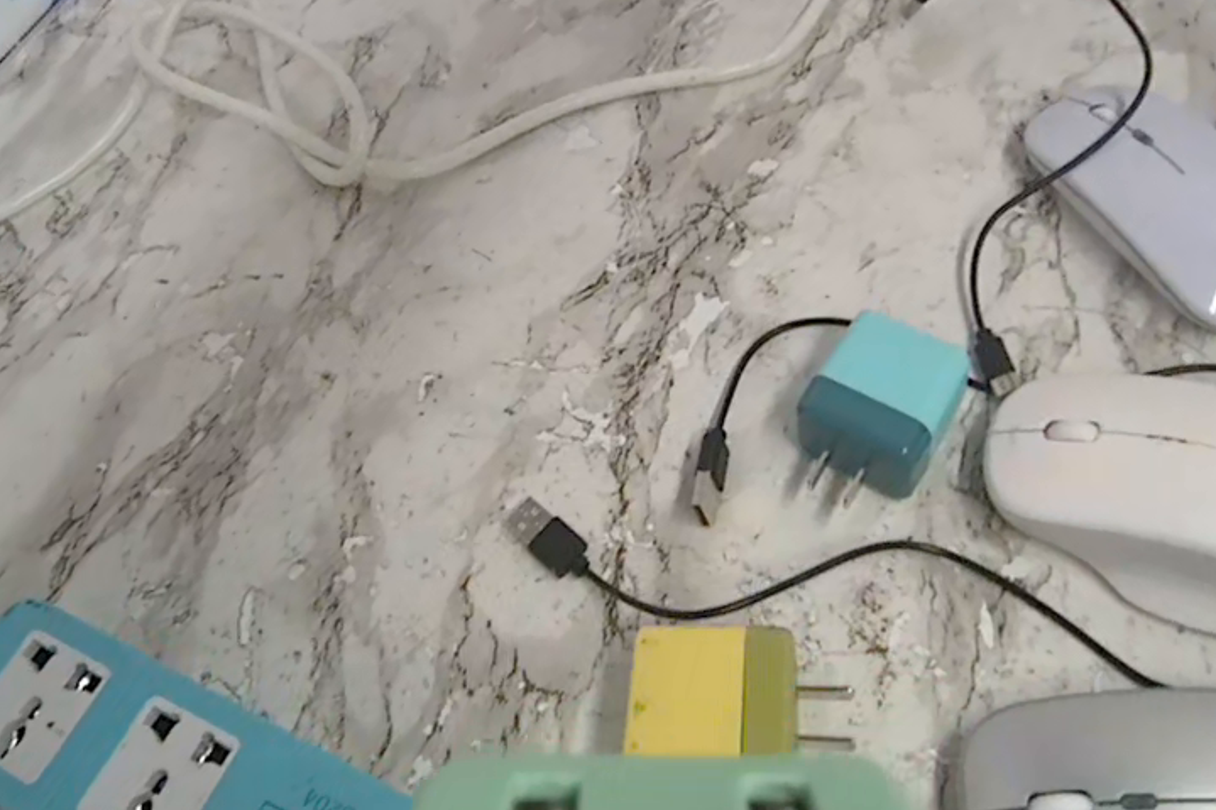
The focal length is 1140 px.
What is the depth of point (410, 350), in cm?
42.8
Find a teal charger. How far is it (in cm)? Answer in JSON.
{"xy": [880, 403], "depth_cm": 35.6}
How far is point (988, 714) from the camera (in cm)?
32.2
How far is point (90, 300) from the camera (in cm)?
46.7
